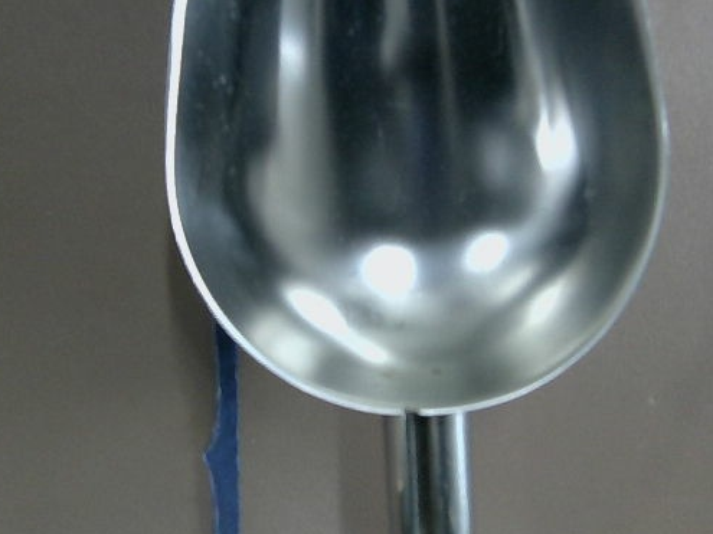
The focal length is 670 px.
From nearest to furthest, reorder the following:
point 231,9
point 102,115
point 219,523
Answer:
point 231,9
point 102,115
point 219,523

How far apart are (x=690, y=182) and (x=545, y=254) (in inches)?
2.47

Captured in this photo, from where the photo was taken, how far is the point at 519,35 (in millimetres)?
142

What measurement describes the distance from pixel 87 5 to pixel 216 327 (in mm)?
86

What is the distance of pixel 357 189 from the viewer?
142 mm

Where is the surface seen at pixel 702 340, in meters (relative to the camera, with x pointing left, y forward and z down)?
(-0.098, 0.195, 0.021)

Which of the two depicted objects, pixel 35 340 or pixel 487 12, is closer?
pixel 487 12

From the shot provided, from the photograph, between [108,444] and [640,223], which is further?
[108,444]

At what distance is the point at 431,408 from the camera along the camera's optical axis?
0.500ft

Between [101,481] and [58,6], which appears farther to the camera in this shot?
[101,481]

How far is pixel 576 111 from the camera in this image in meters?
0.147

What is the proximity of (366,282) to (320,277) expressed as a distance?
1.0 cm

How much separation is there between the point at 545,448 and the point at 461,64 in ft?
0.373

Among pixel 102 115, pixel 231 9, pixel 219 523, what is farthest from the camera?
pixel 219 523

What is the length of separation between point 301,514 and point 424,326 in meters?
0.077

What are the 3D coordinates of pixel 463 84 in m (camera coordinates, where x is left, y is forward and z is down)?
(-0.023, 0.142, -0.039)

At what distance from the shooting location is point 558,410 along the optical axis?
19.3 cm

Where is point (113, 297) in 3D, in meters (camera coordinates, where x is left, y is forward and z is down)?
(0.063, 0.171, 0.008)

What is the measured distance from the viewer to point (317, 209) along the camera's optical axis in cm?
14.2

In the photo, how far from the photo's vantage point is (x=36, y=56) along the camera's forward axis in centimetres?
15.6

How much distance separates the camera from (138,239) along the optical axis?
0.553ft

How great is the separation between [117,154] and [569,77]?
108 mm

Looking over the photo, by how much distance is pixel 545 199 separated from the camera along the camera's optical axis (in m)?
0.148
